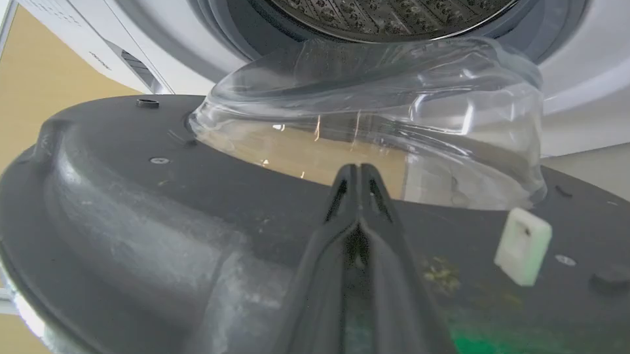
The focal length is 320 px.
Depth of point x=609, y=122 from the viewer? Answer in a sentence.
Relative to the camera, point x=609, y=122 sits at a depth of 0.353 m.

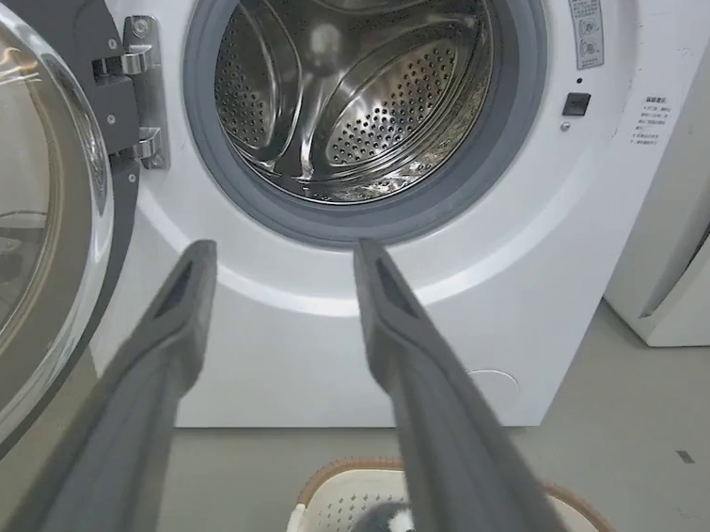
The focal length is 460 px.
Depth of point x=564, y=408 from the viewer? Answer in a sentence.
Relative to the camera, point x=564, y=408 sits at a depth of 0.779 m.

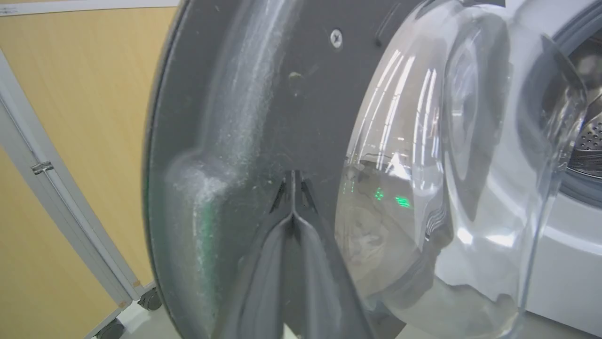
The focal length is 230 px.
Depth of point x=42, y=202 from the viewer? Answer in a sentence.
Relative to the camera, point x=42, y=202 sits at a depth of 0.475 m.

